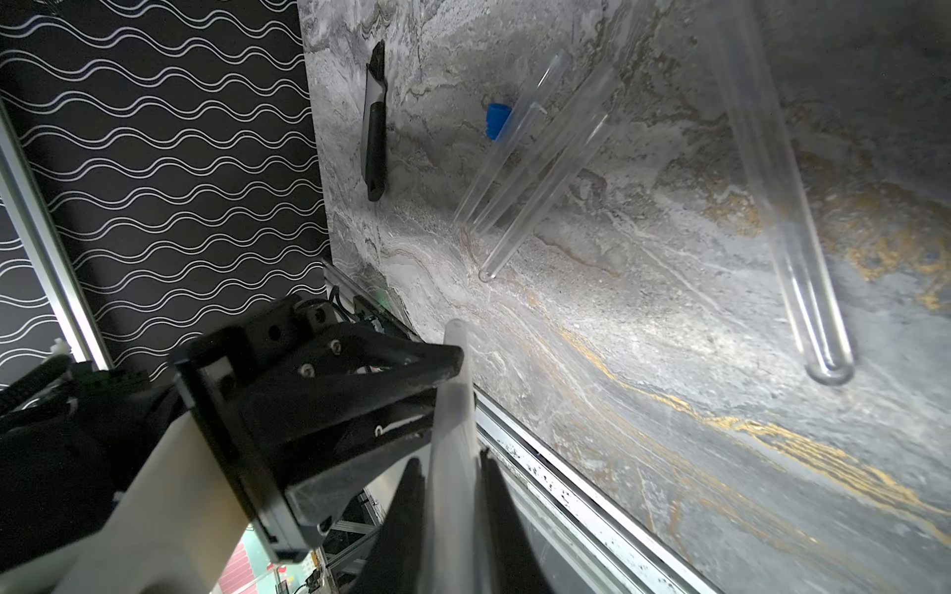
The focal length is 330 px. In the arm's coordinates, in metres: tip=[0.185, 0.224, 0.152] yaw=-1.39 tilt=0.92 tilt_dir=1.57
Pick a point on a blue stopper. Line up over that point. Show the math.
Blue stopper: pixel (497, 114)
Where the gripper would land: (677, 336)
Gap right in the image ≈ -0.137 m
Gap up in the image ≈ 0.114 m
Image right, in the arm's axes = (cos(yaw), sin(yaw)) = (cos(-1.39), sin(-1.39)) = (0.180, -0.984)
Image up, in the arm's axes = (-sin(yaw), cos(yaw)) = (0.984, 0.180)
Move = gap right · image right + gap up · image up = -0.137 · (0.180, -0.984) + 0.114 · (0.984, 0.180) = (0.088, 0.155) m
Goal = tip + move = (0.185, 0.224) + (0.088, 0.155) = (0.273, 0.379) m
Length of the move = √(0.088² + 0.155²) = 0.178 m
Lined up to begin with (within 0.02 m)? 0.178 ≥ 0.02, so no
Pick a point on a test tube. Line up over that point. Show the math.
Test tube: pixel (731, 31)
Where the gripper would land: (677, 336)
Gap right in the image ≈ -0.003 m
Gap up in the image ≈ 0.130 m
Image right, in the arm's axes = (cos(yaw), sin(yaw)) = (cos(-1.39), sin(-1.39)) = (0.180, -0.984)
Image up, in the arm's axes = (-sin(yaw), cos(yaw)) = (0.984, 0.180)
Move = gap right · image right + gap up · image up = -0.003 · (0.180, -0.984) + 0.130 · (0.984, 0.180) = (0.127, 0.026) m
Goal = tip + move = (0.185, 0.224) + (0.127, 0.026) = (0.312, 0.250) m
Length of the move = √(0.127² + 0.026²) = 0.130 m
Lined up to begin with (within 0.02 m)? 0.130 ≥ 0.02, so no
